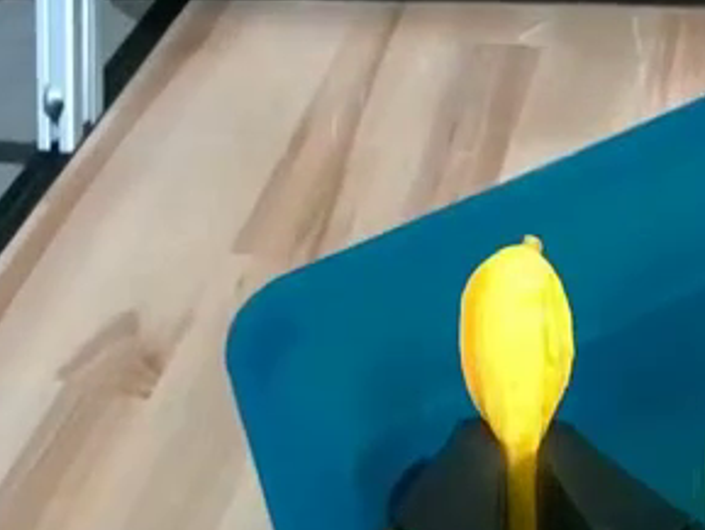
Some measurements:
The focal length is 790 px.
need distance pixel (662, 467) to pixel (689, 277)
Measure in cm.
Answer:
6.0 cm
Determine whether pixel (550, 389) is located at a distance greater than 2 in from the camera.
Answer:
yes
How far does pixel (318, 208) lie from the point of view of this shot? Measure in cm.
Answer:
29.6 cm from the camera.
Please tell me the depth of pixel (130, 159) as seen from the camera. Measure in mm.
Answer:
I'd estimate 345 mm.
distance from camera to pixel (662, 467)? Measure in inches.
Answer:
About 7.8 in from the camera.
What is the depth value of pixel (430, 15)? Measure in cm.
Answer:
35.4 cm from the camera.
